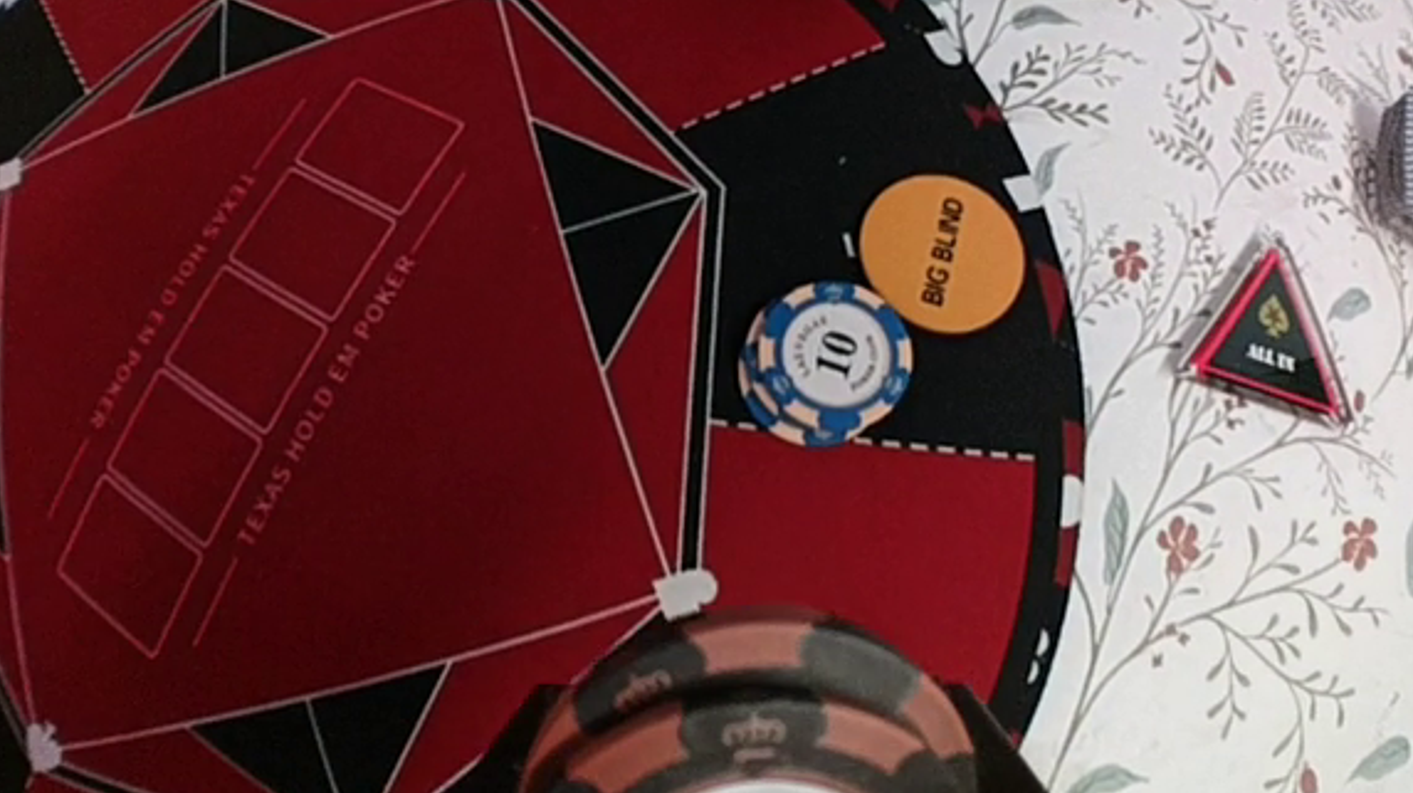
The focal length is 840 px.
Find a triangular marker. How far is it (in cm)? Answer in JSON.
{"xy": [1263, 347], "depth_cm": 23.2}
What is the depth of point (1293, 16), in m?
0.296
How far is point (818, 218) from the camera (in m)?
0.239
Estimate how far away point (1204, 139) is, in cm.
26.5
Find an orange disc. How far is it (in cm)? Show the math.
Location: (939, 240)
Edges: (883, 193), (1002, 312)
Size in pixels = √((1002 - 883)² + (312 - 193)²) = 168 px
Real size ≈ 4.8 cm
Depth = focal length × real size / size in pixels = 840 × 4.8 / 168 = 24.0 cm
